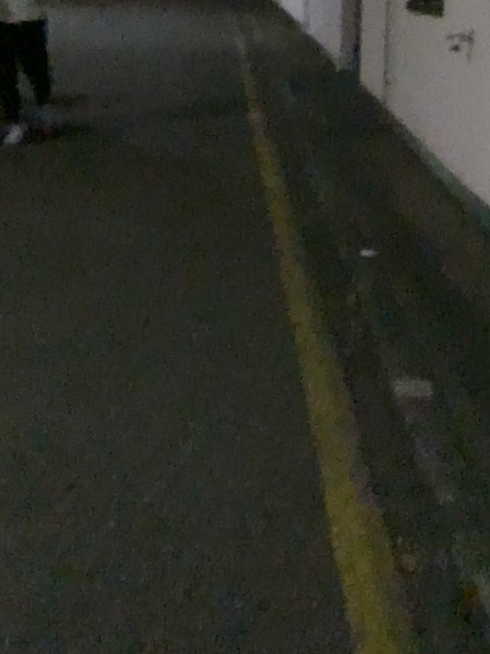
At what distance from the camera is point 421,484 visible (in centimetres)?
295

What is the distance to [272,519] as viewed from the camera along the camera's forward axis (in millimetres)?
2783

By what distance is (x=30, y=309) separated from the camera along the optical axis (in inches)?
166

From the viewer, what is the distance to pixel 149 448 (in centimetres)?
314

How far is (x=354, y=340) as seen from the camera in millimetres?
3954

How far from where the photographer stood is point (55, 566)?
2.54m

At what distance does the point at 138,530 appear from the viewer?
8.87 ft

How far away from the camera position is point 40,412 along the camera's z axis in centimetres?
335

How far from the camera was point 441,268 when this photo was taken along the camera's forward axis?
4.69 meters
